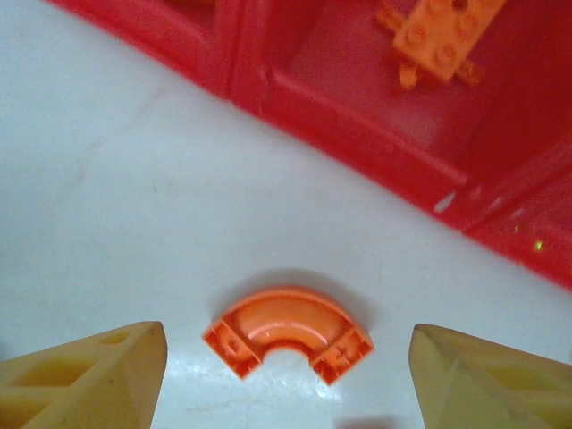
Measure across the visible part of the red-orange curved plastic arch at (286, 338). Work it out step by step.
Actual size ≈ 6.1 cm
Edge pixels: (248, 297), (329, 384)
Apparent size = √((329 − 248)² + (384 − 297)²) = 119 px
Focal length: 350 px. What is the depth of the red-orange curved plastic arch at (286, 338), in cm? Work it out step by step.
Distance = focal length × actual size / apparent size = 350 × 6.1 / 119 = 17.9 cm
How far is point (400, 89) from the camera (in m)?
0.18
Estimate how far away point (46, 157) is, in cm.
19.8
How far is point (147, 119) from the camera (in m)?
0.19
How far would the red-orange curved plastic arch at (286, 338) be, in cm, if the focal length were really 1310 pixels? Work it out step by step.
Distance = focal length × actual size / apparent size = 1310 × 6.1 / 119 = 67.2 cm
